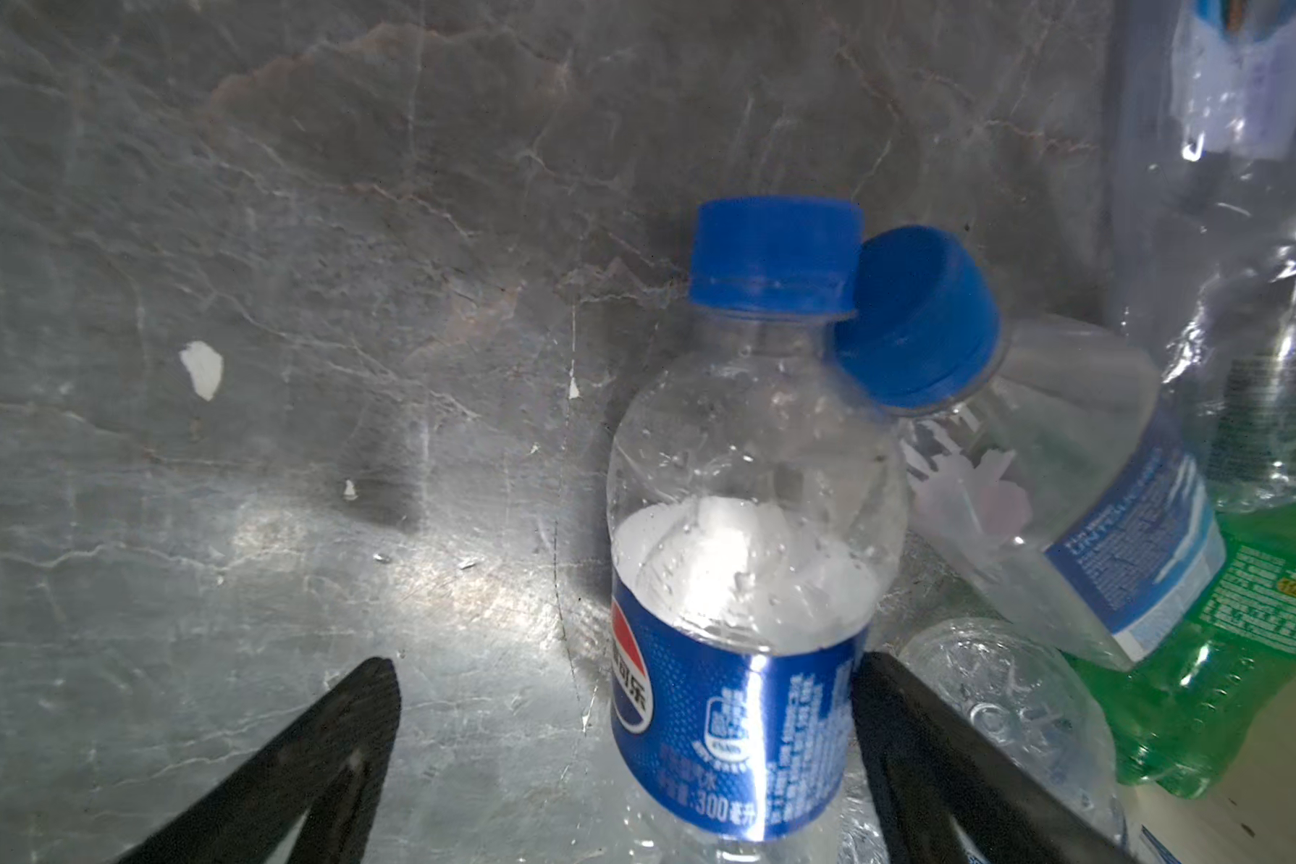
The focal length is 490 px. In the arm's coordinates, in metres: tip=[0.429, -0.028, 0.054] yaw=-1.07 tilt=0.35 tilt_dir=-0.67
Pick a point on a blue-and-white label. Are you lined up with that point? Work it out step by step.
Blue-and-white label: pixel (731, 728)
Where the gripper would land: (623, 692)
Error right in the image ≈ 0.016 m
Error up in the image ≈ -0.001 m
Image right, in the arm's axes = (cos(yaw), sin(yaw)) = (cos(-1.07), sin(-1.07)) = (0.480, -0.877)
Image up, in the arm's axes = (-sin(yaw), cos(yaw)) = (0.877, 0.480)
Move = error right × image right + error up × image up = 0.016 × (0.480, -0.877) + (-0.001) × (0.877, 0.480) = (0.007, -0.015) m
New position = tip + move = (0.429, -0.028) + (0.007, -0.015) = (0.436, -0.043) m
Length of the move = √(0.007² + (-0.015)²) = 0.017 m
Lined up (within 0.02 m)? 0.017 < 0.02, so yes
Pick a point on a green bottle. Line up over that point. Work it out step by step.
Green bottle: pixel (1180, 707)
Where the gripper would land: (623, 692)
Error right in the image ≈ 0.208 m
Error up in the image ≈ -0.072 m
Image right, in the arm's axes = (cos(yaw), sin(yaw)) = (cos(-1.07), sin(-1.07)) = (0.480, -0.877)
Image up, in the arm's axes = (-sin(yaw), cos(yaw)) = (0.877, 0.480)
Move = error right × image right + error up × image up = 0.208 × (0.480, -0.877) + (-0.072) × (0.877, 0.480) = (0.037, -0.217) m
New position = tip + move = (0.429, -0.028) + (0.037, -0.217) = (0.466, -0.245) m
Length of the move = √(0.037² + (-0.217)²) = 0.220 m
Already lined up (within 0.02 m)? 0.220 ≥ 0.02, so no
